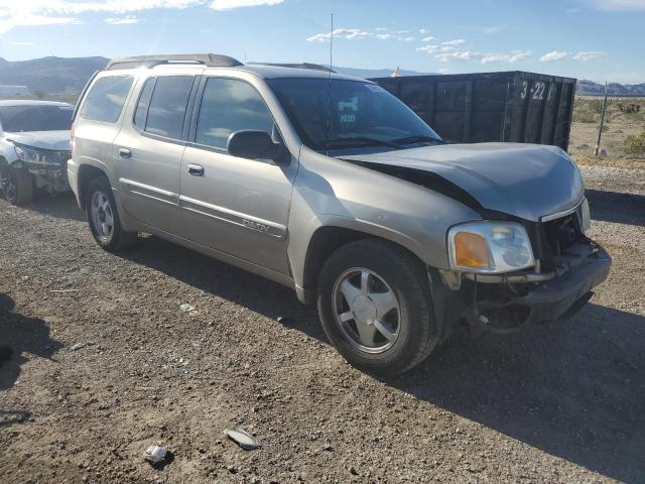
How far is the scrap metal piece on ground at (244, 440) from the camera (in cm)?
276.9
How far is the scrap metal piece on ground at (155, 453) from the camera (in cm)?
262.3
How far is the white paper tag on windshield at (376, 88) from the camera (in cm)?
469.1
